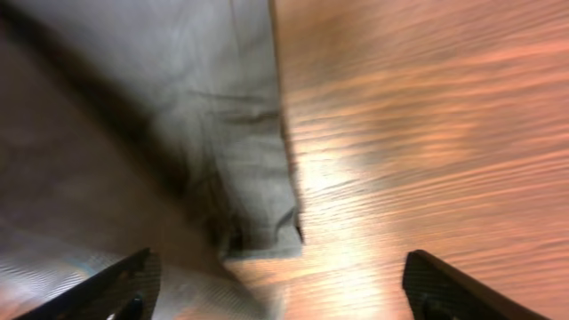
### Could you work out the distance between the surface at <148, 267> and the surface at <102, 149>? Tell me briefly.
Roughly 0.148 m in a straight line.

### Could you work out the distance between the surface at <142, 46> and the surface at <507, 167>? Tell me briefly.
That's roughly 0.249 m.

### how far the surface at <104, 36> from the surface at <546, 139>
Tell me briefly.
I'd say 0.281 m.

